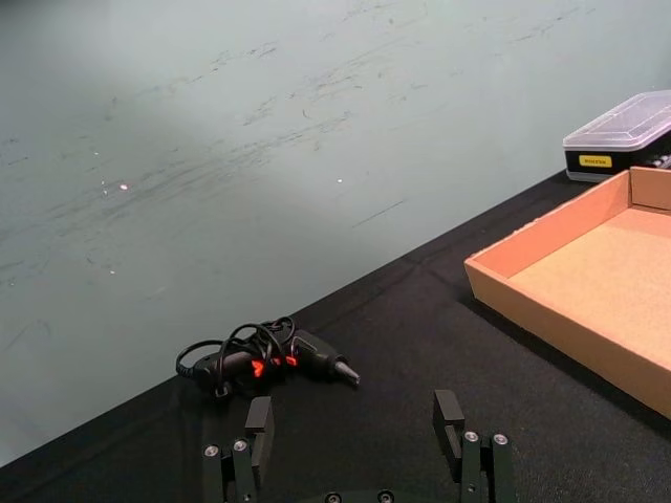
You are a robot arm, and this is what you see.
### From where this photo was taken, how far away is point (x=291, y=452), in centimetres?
About 29 centimetres.

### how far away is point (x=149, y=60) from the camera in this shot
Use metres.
Looks like 0.59 metres.

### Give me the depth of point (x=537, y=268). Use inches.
It's roughly 15 inches from the lens.

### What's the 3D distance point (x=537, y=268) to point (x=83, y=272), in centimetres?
About 64 centimetres apart.

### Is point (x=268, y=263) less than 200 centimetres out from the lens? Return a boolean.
True

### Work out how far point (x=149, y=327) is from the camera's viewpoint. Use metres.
0.70 metres or so.

